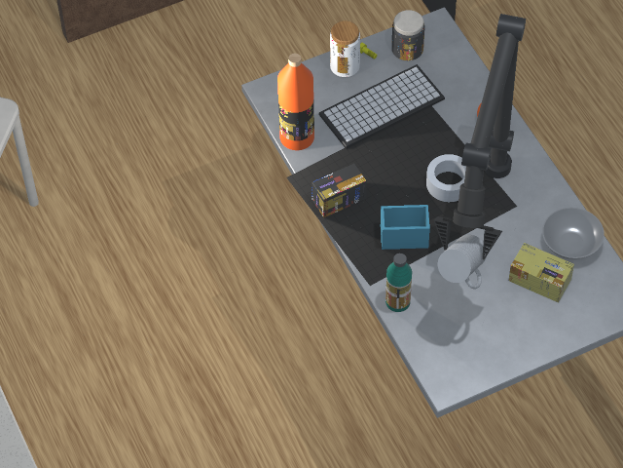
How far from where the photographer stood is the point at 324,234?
5.556 m

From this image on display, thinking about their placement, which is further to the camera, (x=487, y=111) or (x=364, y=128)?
(x=364, y=128)

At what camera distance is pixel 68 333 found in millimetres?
5372

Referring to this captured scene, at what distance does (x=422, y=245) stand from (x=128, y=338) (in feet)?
3.772

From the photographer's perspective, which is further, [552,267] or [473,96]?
[473,96]

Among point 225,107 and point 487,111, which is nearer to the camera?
point 487,111

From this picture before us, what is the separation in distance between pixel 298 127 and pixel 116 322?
1026 millimetres

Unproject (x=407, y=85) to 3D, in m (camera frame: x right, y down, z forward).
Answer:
(0.248, -0.384, 4.854)

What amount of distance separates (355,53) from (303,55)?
1.137m

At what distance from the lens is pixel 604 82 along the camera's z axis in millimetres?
5870

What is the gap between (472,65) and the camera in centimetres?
491.0

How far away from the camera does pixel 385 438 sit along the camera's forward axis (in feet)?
16.958

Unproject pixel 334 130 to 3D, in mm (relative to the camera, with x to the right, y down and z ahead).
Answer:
(58, -264, 4778)

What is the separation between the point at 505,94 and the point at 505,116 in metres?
0.099

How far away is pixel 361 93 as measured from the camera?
15.895ft

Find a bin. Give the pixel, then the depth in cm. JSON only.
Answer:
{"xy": [404, 226], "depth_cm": 461.9}

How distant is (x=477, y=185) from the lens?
4192mm

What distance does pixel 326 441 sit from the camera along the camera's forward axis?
16.948 feet
